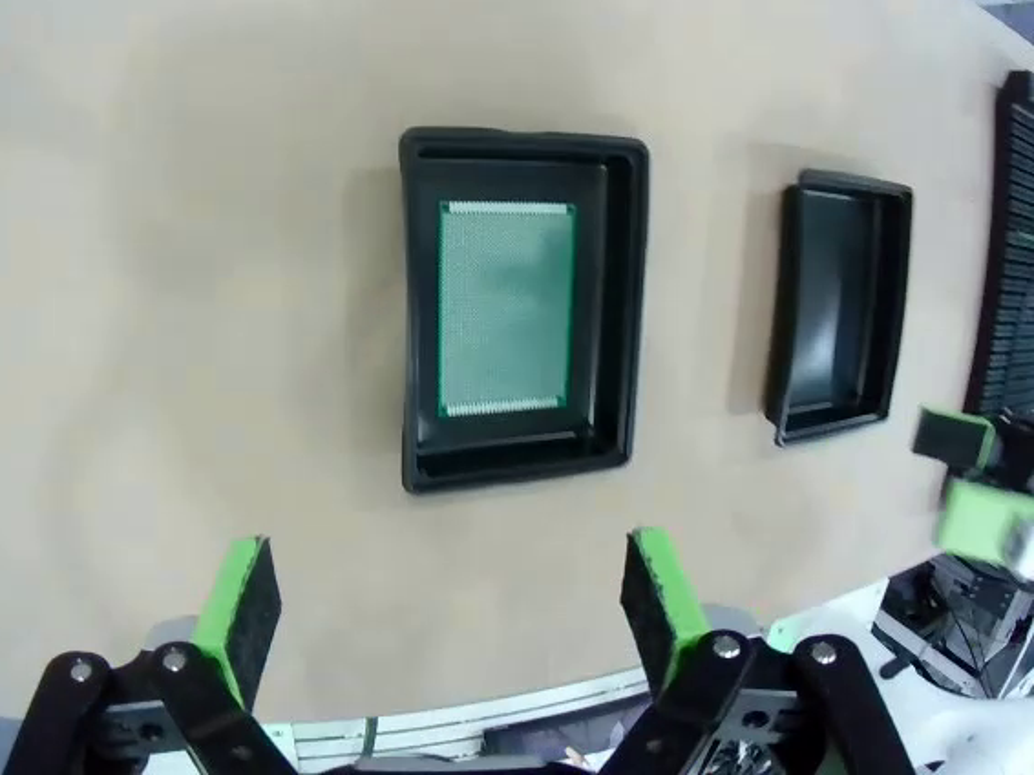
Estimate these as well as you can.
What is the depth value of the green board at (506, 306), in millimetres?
Approx. 370 millimetres.

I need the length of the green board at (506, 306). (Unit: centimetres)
Approx. 12.2 centimetres.

